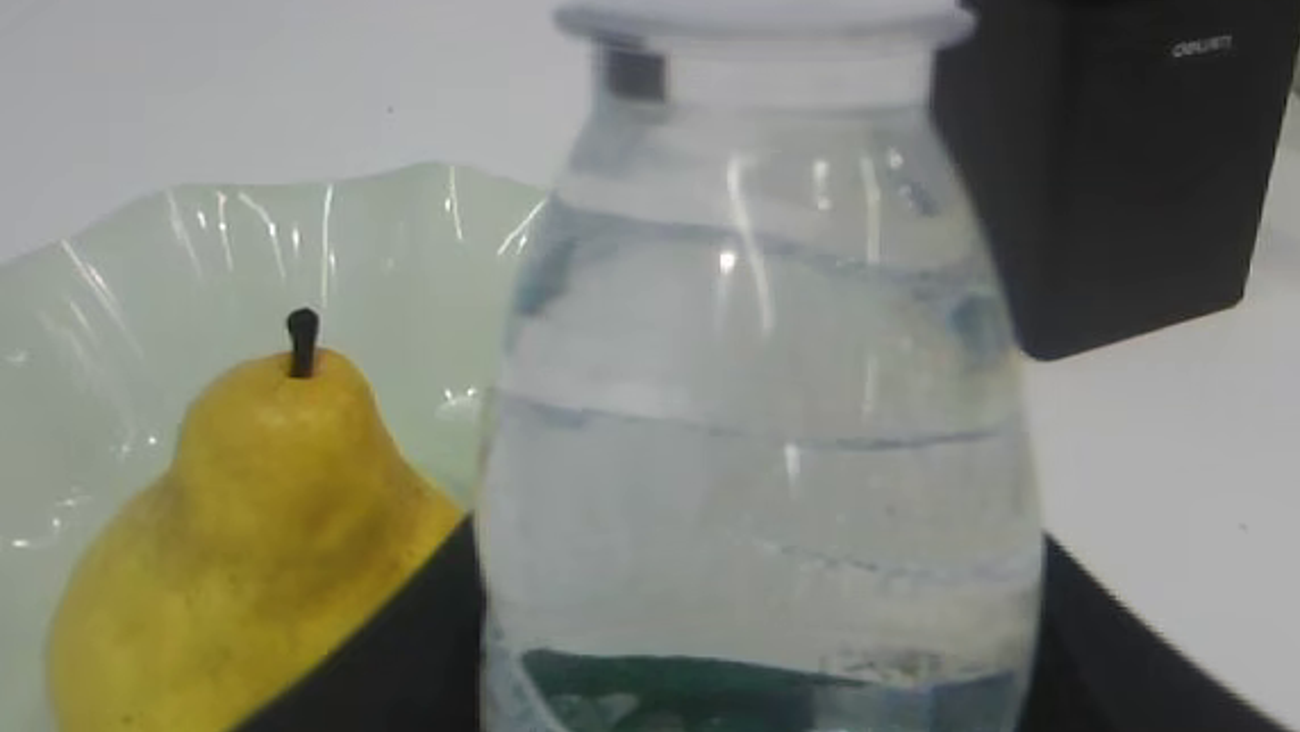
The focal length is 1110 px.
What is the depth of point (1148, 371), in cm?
31.1
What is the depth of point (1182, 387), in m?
0.30
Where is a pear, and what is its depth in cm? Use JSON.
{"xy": [285, 521], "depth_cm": 17.5}
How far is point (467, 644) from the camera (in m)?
0.09
